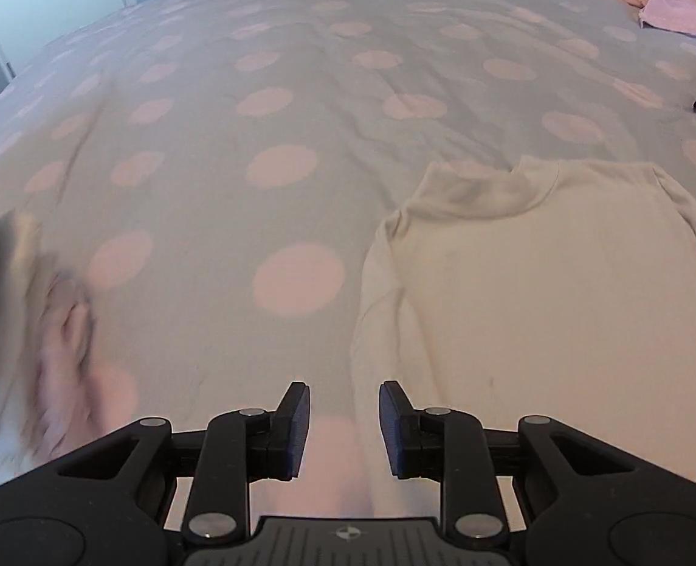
<question>Along the viewing direction, how far away is the spot at pixel column 489, row 220 (cm)?</question>
<answer>36.6 cm</answer>
<question>Camera-wise, the spot at pixel column 267, row 131 or the spot at pixel column 593, row 33, which is closer?</question>
<answer>the spot at pixel column 267, row 131</answer>
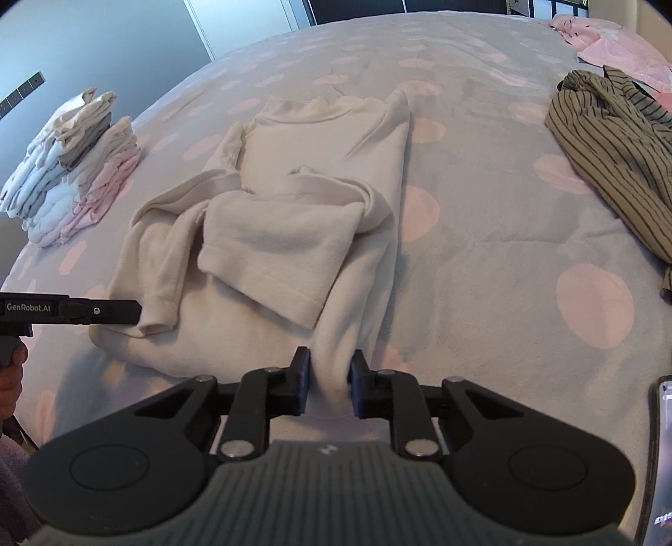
<question>Along the viewing direction, how far away is the spot at pixel column 585, row 243 (cm)?</question>
<answer>19.1 cm</answer>
<question>Camera-wise, the spot at pixel column 254, row 97 or the spot at pixel column 549, row 508, which is closer?</question>
<answer>the spot at pixel column 549, row 508</answer>
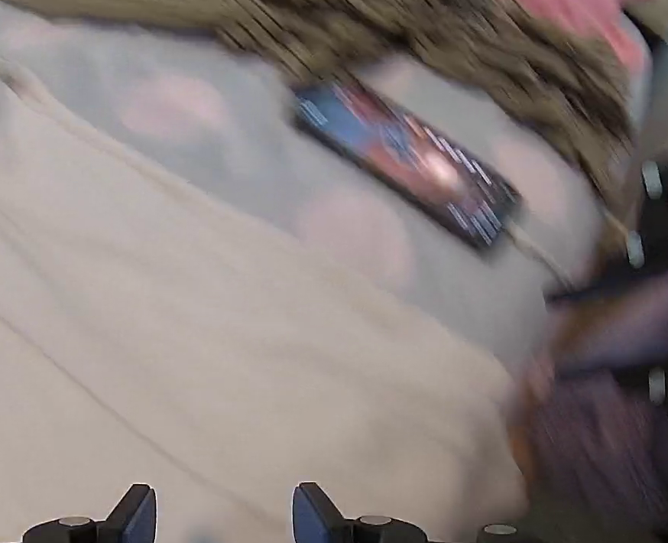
<question>Along the viewing direction, how far away is the spot at pixel column 208, row 135 (cm)?</question>
<answer>34.3 cm</answer>
<question>Camera-wise, the spot at pixel column 81, row 295 or the spot at pixel column 510, row 164, which is closer?</question>
<answer>the spot at pixel column 81, row 295</answer>
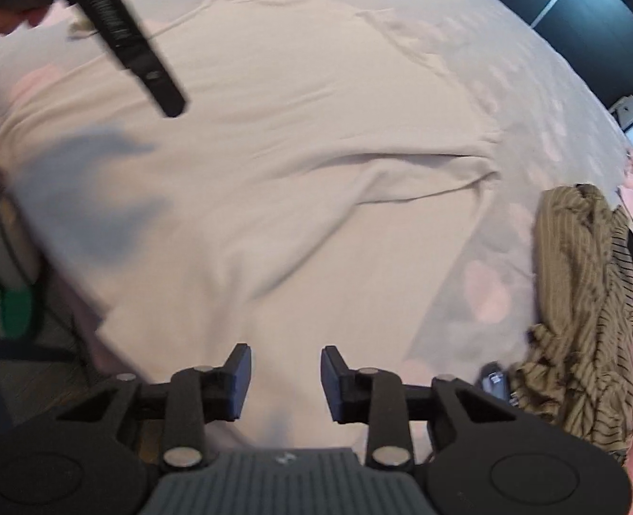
<question>Along the viewing direction, how far away is the spot at pixel column 360, row 7 (cm)?</question>
<answer>53.2 cm</answer>
